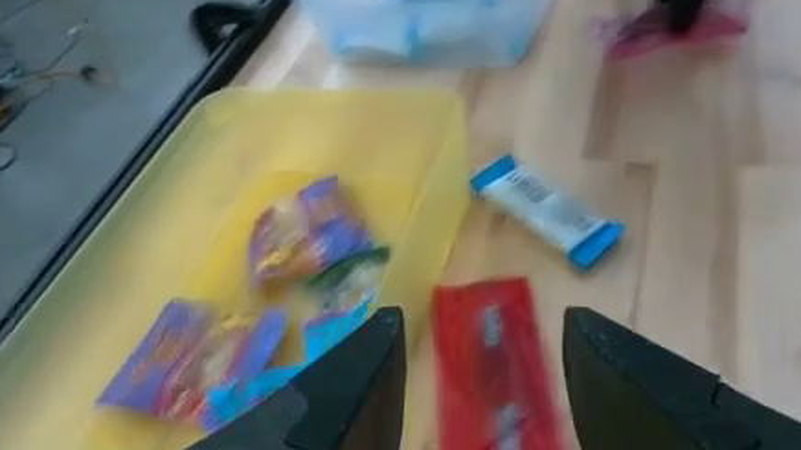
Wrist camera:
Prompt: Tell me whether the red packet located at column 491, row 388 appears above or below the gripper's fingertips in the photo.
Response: below

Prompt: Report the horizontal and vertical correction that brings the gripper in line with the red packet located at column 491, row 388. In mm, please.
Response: right: 17 millimetres; down: 109 millimetres

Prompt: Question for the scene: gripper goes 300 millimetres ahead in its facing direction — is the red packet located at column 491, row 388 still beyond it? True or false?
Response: false

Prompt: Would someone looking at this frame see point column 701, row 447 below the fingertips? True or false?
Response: true

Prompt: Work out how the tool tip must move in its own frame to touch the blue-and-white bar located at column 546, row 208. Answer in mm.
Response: right: 53 millimetres; down: 48 millimetres; forward: 220 millimetres

